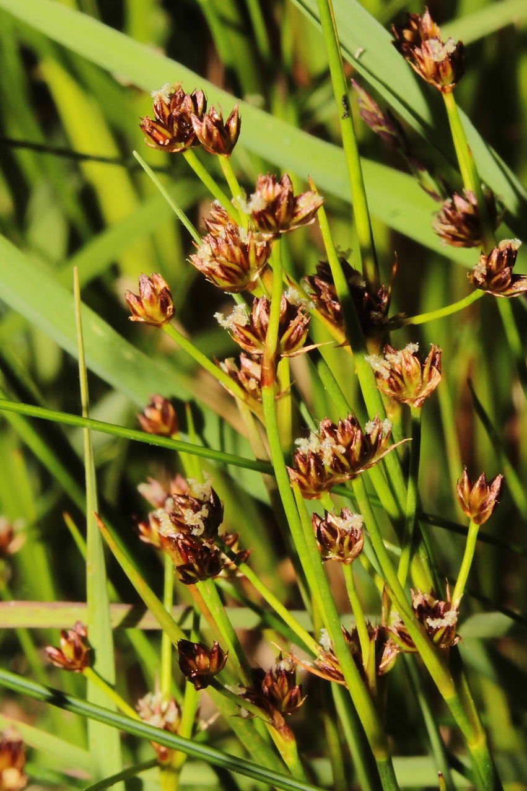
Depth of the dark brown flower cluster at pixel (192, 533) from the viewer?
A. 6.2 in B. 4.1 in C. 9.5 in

B

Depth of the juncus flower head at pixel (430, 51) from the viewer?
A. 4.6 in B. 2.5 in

A

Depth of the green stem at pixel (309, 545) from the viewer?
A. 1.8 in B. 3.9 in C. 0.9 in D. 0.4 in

B

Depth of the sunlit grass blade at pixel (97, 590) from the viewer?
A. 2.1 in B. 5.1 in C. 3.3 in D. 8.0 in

B

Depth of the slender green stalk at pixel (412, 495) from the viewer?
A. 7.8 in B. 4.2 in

B

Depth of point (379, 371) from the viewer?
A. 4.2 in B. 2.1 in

A

